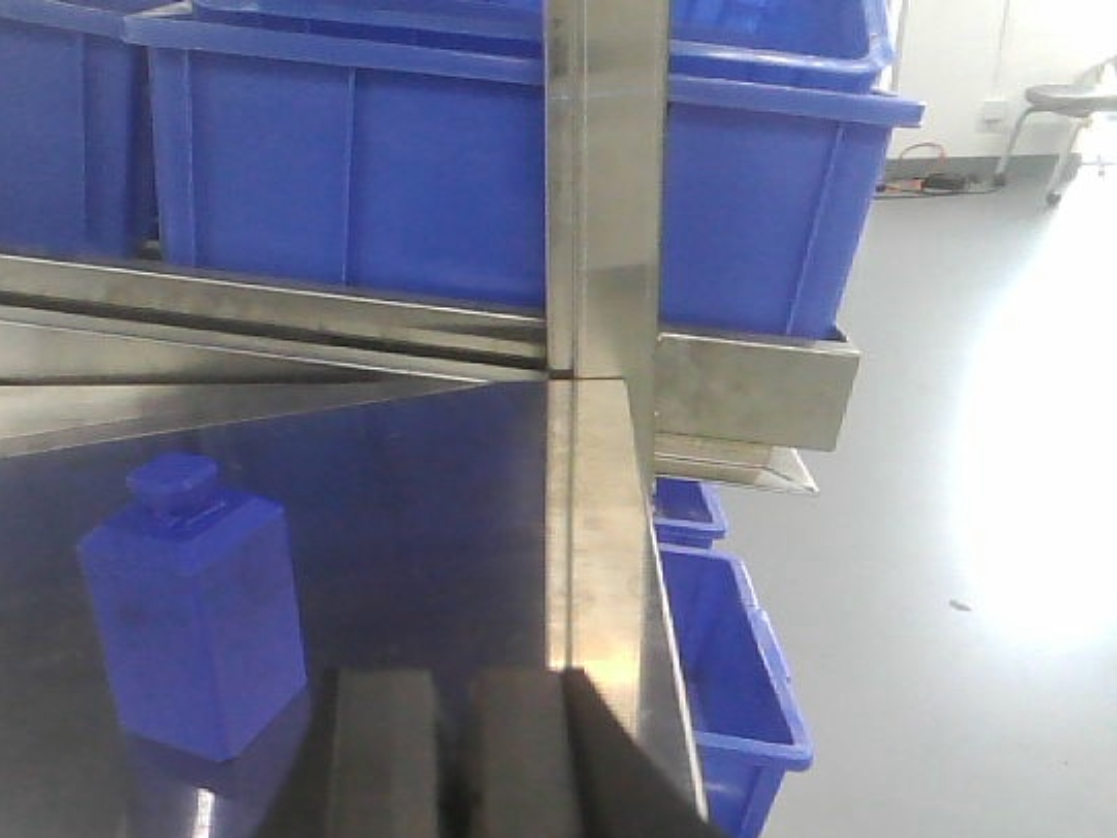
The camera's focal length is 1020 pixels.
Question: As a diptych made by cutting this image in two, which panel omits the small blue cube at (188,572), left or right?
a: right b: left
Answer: a

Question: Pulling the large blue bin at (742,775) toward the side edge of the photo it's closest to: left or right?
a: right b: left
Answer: a

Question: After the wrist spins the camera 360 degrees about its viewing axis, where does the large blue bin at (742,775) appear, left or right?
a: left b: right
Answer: b

